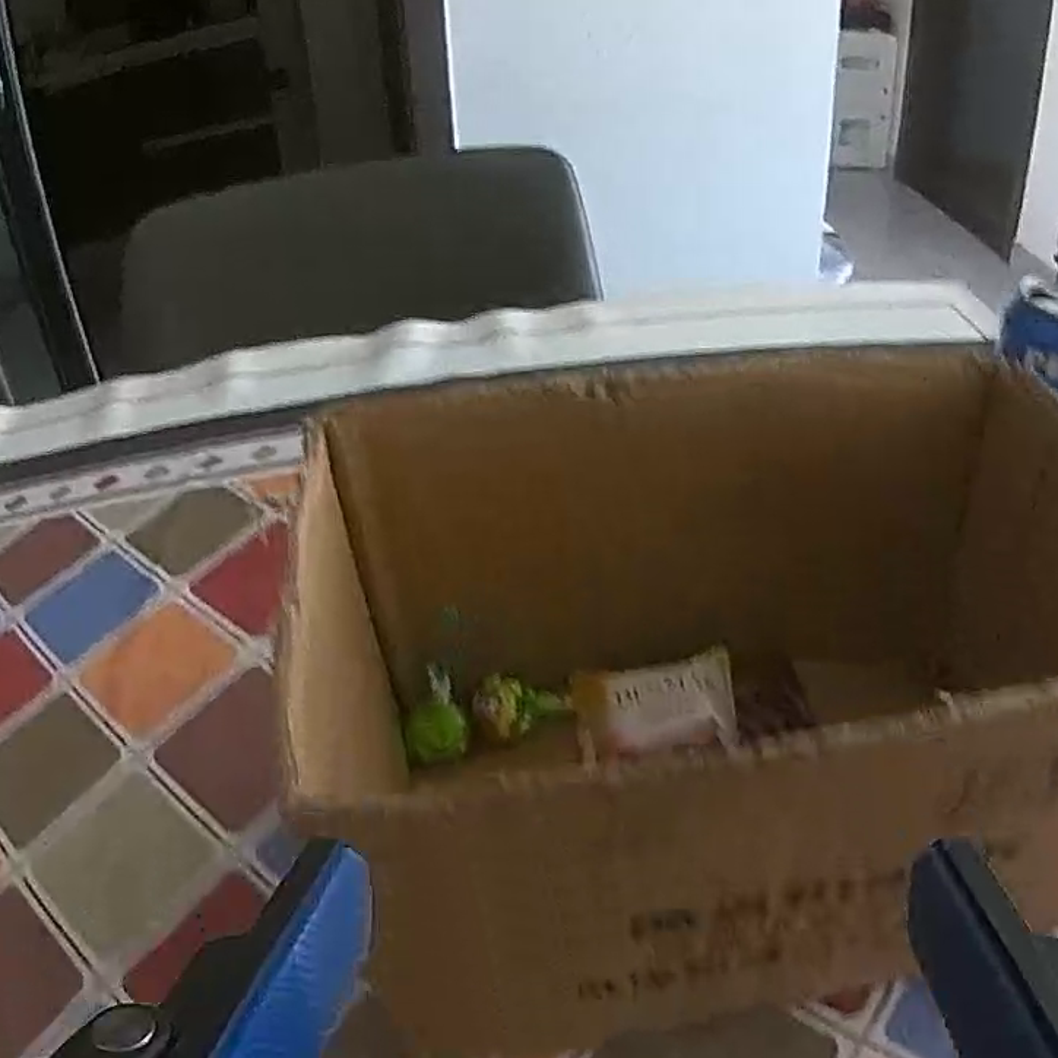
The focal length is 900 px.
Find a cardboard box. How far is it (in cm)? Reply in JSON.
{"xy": [1017, 648], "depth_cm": 30.4}
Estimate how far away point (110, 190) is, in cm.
256.3
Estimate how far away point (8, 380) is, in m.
0.648
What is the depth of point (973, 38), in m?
2.535
